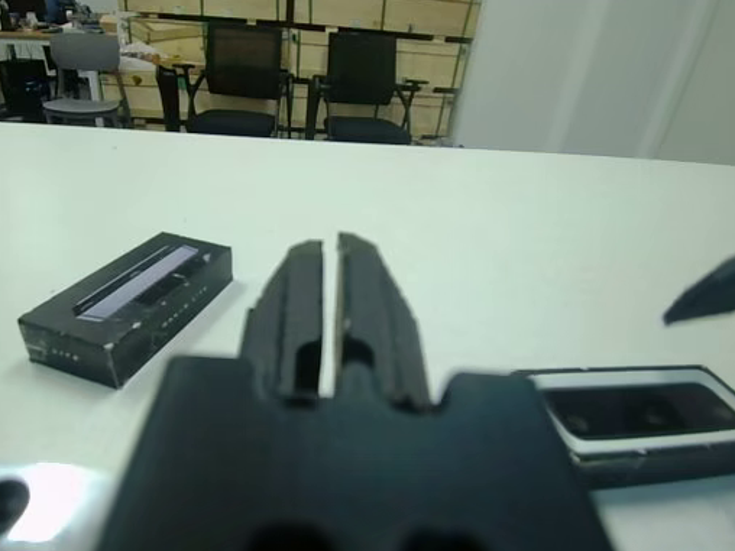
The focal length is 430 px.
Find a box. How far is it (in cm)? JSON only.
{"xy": [99, 330], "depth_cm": 19.7}
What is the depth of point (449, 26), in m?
2.019
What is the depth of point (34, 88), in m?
2.751
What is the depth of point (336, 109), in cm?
209.8
